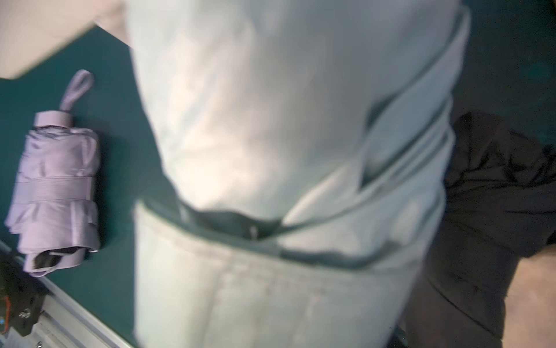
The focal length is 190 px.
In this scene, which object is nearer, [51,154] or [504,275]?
[504,275]

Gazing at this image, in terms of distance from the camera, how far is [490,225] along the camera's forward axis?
125mm

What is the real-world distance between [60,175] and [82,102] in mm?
138

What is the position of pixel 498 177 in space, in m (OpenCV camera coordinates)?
(0.140, 0.006, 0.123)

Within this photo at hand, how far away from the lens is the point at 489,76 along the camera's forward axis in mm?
177

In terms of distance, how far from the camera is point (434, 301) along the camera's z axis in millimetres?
135

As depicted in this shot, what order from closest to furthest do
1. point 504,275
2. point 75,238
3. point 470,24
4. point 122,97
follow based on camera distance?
point 504,275 < point 470,24 < point 75,238 < point 122,97

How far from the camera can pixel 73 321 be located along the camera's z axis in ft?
0.96

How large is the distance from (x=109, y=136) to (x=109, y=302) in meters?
0.23

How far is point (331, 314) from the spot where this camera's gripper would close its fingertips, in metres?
0.04

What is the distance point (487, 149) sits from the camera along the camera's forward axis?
126 mm

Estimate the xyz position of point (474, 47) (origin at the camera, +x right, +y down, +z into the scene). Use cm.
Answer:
(18.5, -10.4, 18.1)

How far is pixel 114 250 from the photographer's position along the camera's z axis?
0.925ft

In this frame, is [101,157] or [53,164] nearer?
[53,164]

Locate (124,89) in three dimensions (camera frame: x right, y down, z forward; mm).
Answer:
(-237, -112, 302)

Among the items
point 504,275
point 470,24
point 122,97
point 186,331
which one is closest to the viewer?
point 186,331

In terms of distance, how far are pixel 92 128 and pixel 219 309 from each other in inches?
15.44

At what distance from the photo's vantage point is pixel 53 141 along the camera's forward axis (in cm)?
25.8

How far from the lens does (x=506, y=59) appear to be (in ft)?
0.57

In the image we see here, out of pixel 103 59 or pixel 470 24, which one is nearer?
pixel 470 24

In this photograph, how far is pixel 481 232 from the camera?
12.7cm

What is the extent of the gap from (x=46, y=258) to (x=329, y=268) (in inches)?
14.52

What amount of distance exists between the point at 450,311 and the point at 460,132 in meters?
0.11

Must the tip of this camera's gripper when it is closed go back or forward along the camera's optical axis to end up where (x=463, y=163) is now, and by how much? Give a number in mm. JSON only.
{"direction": "forward", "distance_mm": 36}

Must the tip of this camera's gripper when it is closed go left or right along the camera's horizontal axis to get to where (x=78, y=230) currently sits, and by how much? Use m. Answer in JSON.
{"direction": "left", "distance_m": 0.263}

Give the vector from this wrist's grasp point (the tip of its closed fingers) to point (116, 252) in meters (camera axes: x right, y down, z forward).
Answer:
(-0.233, 0.065, 0.185)

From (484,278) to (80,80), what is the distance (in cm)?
55.2
